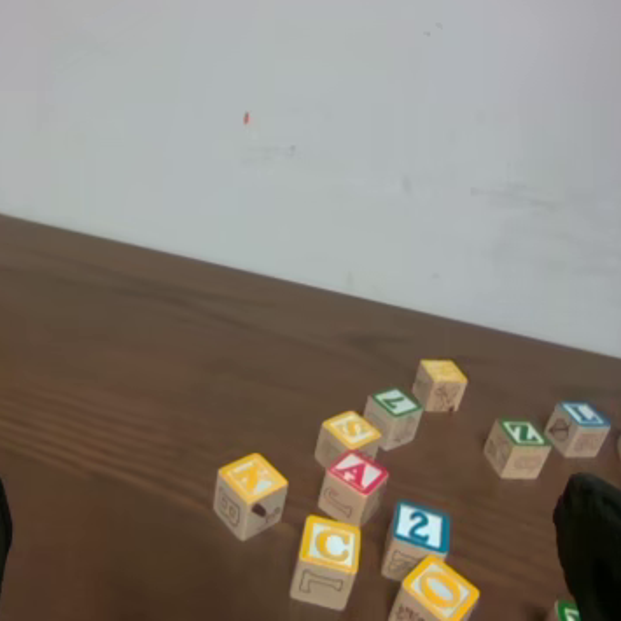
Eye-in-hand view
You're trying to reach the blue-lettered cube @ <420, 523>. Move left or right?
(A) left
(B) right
(B) right
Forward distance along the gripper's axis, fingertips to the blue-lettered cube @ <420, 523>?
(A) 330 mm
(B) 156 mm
(B) 156 mm
